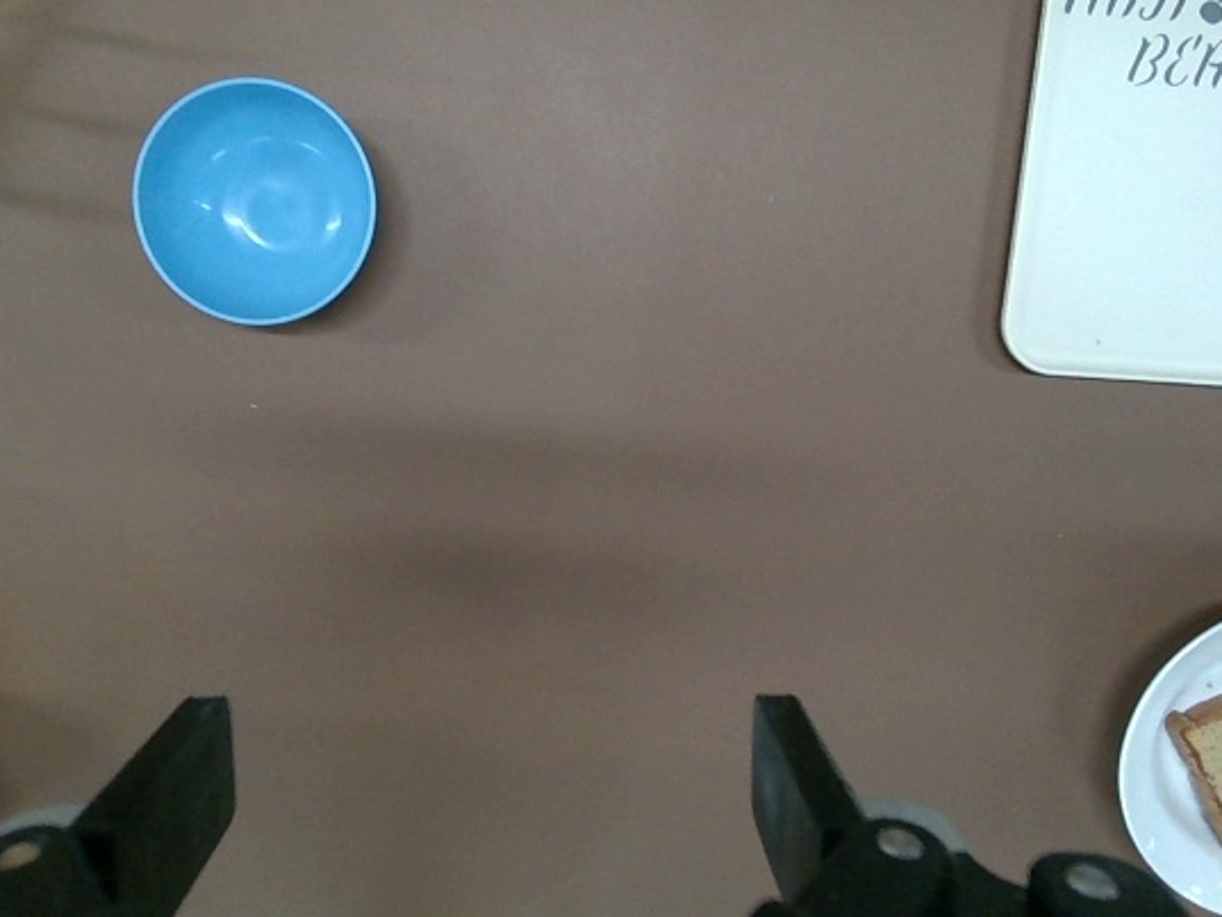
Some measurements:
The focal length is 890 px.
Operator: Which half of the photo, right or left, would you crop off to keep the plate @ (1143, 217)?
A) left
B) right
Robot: A
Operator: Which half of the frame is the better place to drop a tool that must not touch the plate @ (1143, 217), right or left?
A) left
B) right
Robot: A
